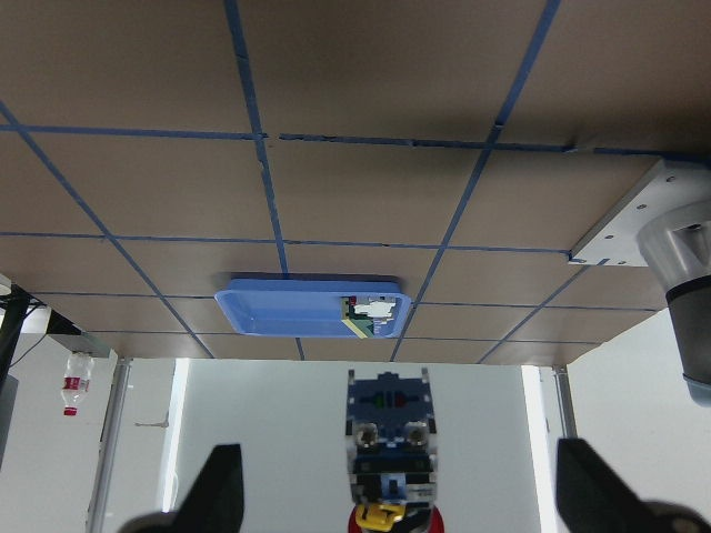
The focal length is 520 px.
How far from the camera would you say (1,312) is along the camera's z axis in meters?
1.064

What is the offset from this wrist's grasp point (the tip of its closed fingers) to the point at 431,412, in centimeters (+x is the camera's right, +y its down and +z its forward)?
(1.3, -0.8, 1.5)

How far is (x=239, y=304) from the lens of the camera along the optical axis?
96.4 centimetres

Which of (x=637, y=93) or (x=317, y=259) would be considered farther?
(x=317, y=259)

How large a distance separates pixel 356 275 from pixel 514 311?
363 mm

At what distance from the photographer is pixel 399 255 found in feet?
2.584

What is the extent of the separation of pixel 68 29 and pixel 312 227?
369 millimetres

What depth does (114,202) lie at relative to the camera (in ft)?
2.127

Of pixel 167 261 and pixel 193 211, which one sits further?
pixel 167 261

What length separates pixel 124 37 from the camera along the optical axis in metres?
0.413

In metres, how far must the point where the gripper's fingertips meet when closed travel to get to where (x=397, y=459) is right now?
0.012

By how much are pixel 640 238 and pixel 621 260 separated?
96 millimetres

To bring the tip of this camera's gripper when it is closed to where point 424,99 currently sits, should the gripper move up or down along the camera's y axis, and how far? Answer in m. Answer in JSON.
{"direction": "up", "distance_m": 0.212}

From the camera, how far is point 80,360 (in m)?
1.369

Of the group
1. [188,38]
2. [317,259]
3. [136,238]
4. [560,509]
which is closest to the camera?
[560,509]

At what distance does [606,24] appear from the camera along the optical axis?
400 millimetres

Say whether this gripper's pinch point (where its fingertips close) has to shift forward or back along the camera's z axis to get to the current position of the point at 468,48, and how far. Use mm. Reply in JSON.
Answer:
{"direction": "forward", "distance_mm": 262}

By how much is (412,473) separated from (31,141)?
544mm

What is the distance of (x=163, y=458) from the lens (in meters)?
2.380

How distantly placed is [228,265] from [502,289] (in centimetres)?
47.2

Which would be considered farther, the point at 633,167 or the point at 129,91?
the point at 633,167

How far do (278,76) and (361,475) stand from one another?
370 millimetres

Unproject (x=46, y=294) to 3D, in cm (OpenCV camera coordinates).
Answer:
(-57.3, 5.2, 94.8)

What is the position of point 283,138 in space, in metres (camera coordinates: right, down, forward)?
(-0.076, -0.132, 0.529)

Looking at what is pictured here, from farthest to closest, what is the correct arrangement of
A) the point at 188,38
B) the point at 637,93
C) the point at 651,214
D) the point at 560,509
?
1. the point at 651,214
2. the point at 637,93
3. the point at 188,38
4. the point at 560,509

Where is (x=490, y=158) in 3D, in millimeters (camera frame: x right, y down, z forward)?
(144, -117, 560)

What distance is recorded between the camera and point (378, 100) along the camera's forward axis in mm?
479
